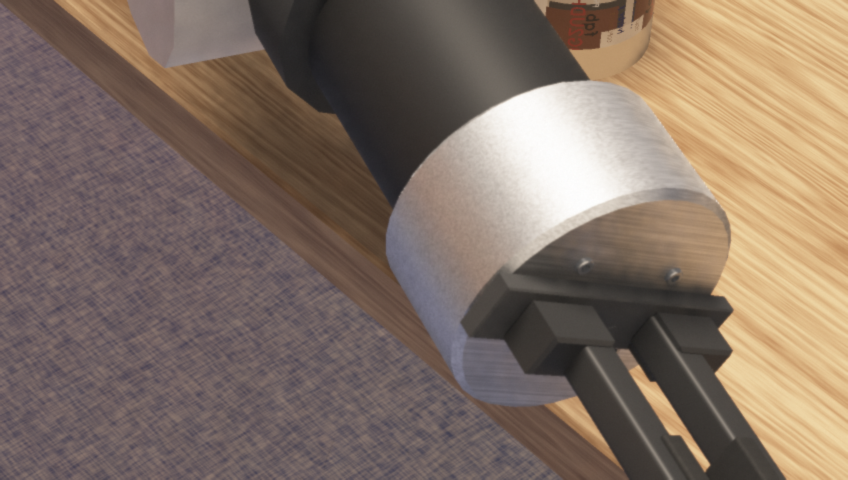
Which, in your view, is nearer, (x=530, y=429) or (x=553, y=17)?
(x=530, y=429)

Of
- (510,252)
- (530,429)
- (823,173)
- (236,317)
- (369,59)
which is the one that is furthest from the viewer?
(236,317)

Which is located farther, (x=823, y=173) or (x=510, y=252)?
(x=823, y=173)

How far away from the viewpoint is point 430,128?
1.808 ft

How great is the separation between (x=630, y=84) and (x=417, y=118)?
26.1 centimetres

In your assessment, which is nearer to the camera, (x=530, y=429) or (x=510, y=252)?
(x=510, y=252)

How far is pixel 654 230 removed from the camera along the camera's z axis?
1.739ft

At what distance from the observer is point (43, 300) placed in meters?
1.863

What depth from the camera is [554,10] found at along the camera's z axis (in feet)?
2.563

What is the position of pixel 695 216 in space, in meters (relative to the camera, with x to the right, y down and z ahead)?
(0.068, -0.006, 0.534)

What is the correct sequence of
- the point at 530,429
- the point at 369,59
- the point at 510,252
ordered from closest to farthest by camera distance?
the point at 510,252 < the point at 369,59 < the point at 530,429

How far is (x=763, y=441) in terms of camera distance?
26.34 inches

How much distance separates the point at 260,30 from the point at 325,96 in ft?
0.099

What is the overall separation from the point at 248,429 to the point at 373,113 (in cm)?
121.2

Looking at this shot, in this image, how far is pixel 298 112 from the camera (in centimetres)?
78.3

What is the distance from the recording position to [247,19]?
0.617 meters

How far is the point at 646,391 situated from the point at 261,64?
0.700ft

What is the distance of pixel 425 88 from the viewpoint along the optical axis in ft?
1.823

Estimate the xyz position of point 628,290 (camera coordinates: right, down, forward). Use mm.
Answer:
(52, 13, 541)

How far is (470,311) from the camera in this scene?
51.8cm

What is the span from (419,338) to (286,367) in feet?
3.597

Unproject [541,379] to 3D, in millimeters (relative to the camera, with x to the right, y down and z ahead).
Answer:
(31, 37, 559)

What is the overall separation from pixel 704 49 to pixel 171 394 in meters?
1.037
